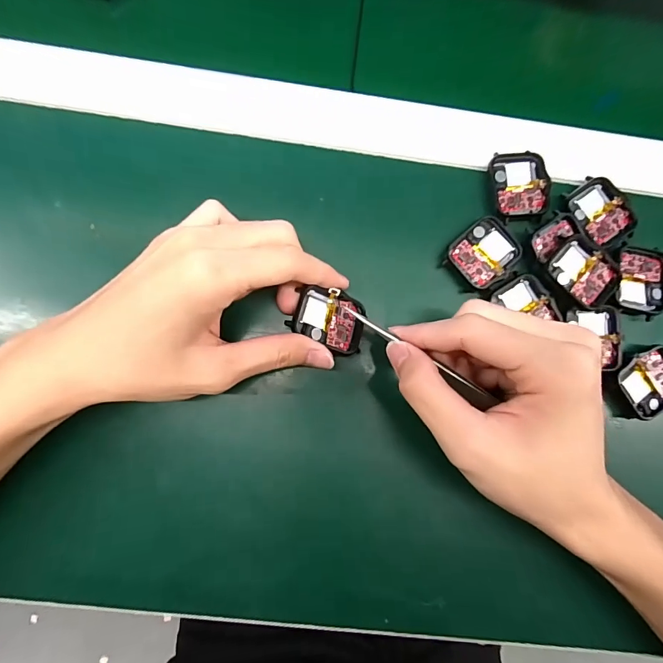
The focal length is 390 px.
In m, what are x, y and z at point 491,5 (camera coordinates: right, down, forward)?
(0.496, -1.009, 1.209)

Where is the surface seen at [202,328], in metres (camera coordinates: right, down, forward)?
(-0.064, -0.002, 0.193)

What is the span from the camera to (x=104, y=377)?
185mm

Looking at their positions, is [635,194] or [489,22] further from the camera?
[489,22]

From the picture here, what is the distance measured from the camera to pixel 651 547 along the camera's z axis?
0.20m

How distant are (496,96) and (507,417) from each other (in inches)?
56.58

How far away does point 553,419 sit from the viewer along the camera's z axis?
0.17 meters

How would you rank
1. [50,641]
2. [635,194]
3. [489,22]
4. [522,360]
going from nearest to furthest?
[522,360] < [635,194] < [50,641] < [489,22]

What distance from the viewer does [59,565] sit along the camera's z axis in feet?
0.75

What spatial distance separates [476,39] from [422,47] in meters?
0.19

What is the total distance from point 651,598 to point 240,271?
266mm

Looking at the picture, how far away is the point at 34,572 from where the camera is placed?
0.736ft

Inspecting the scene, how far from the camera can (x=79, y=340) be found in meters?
0.19

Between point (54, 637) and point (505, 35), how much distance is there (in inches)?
81.21

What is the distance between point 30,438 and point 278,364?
12.8cm

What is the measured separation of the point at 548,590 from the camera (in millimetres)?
240

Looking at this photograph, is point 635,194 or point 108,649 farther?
point 108,649

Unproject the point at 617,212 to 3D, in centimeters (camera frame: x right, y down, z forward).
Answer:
(19.0, -7.9, 26.0)

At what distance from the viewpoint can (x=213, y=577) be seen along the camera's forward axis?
0.788 ft

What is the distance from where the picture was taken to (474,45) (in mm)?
1279

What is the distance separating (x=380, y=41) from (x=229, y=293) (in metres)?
1.63

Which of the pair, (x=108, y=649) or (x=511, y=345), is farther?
(x=108, y=649)

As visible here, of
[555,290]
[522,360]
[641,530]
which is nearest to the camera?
[522,360]
